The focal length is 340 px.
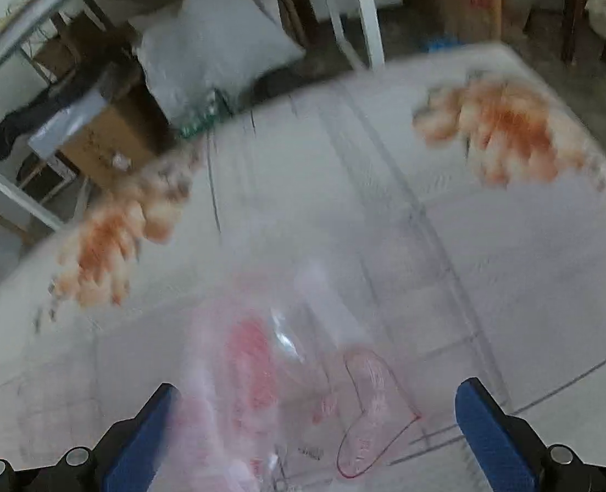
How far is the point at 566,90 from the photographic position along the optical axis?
0.836m

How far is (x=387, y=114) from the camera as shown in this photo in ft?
0.693

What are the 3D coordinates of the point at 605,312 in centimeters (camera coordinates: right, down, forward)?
(14.7, 2.6, 11.2)

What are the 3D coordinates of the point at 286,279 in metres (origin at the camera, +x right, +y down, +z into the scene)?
(-0.008, 0.017, 0.170)

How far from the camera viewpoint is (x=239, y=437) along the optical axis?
0.451ft

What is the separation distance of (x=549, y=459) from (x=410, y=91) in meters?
0.233

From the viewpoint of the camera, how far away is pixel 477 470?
10.2cm

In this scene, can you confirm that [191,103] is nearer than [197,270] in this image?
No

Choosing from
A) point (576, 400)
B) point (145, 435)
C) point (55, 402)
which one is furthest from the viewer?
point (55, 402)

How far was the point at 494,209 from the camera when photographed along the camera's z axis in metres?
0.157

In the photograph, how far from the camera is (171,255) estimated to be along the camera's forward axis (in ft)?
0.652

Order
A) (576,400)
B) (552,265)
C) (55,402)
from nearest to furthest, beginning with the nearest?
(576,400) → (552,265) → (55,402)

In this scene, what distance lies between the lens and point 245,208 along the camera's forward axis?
20.0cm

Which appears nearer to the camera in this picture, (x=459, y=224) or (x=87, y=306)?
(x=459, y=224)

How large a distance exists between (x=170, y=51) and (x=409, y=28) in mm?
946

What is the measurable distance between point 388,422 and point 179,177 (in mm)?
209

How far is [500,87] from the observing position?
20.1cm

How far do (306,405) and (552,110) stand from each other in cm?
25.0

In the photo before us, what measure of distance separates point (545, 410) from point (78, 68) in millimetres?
1275

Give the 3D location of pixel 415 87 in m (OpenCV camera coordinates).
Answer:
(0.080, -0.119, 0.220)

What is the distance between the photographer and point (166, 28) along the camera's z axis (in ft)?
2.924

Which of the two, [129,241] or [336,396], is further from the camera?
[129,241]

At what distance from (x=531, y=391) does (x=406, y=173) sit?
0.430 ft
